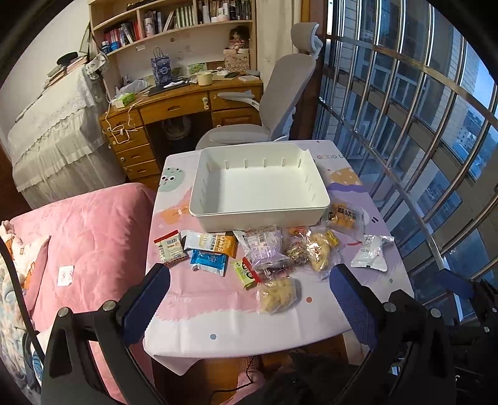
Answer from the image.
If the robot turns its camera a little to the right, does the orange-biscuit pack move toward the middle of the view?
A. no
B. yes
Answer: B.
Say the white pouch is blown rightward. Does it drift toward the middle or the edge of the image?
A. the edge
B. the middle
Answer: A.
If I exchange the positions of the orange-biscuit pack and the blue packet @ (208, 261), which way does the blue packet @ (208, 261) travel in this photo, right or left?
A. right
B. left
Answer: A.
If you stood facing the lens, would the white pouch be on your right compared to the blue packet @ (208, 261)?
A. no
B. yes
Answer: A.
